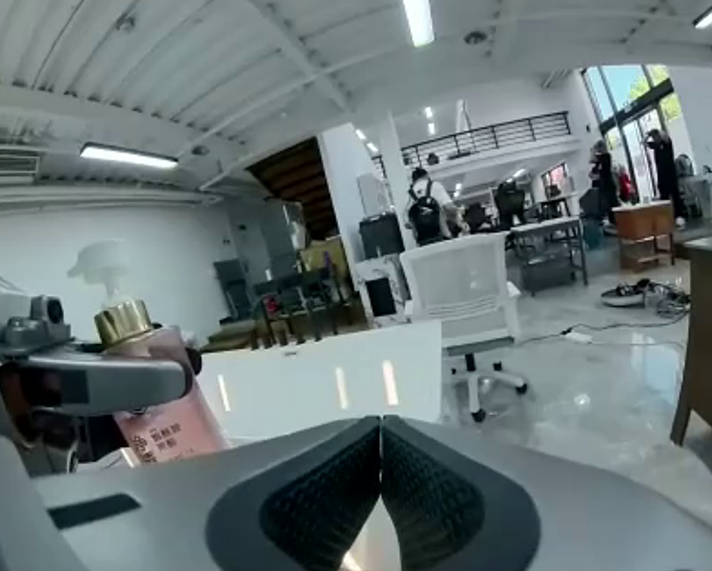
- Which of the two, point (x=327, y=144) or point (x=534, y=431), is further from the camera?
- point (x=327, y=144)
- Which object has the greater depth, point (x=267, y=368) or point (x=594, y=248)?
- point (x=594, y=248)
- So how much further back is point (x=316, y=120) than point (x=525, y=324), then?
- 3.9 feet
- Looking at this photo, what's the depth of point (x=298, y=326)?
- 12.5 feet
- Quick check: how far is point (x=316, y=120) from point (x=534, y=431)?
- 12.2 feet
- Straight-line distance, point (x=327, y=144) to point (x=594, y=248)?
- 12.3 feet
